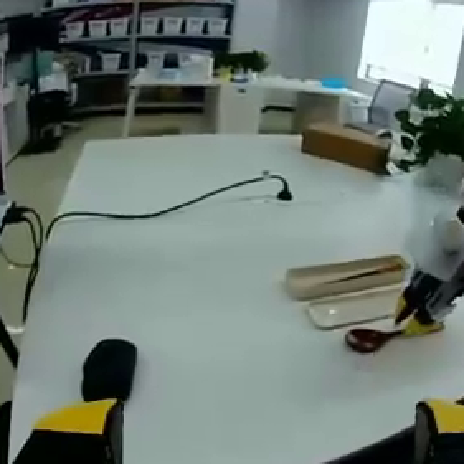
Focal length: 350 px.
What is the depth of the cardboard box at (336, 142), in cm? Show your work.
Actual size: about 29.7 cm
Opposite edges: (304, 133), (387, 157)
Size in the image = sqrt((387 - 304)^2 + (157 - 133)^2) = 86 px
Depth = focal length * actual size / size in the image = 350 * 29.7 / 86 = 120.9 cm
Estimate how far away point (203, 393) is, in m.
0.376
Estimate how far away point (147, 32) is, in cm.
458.4
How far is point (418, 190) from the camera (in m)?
1.062
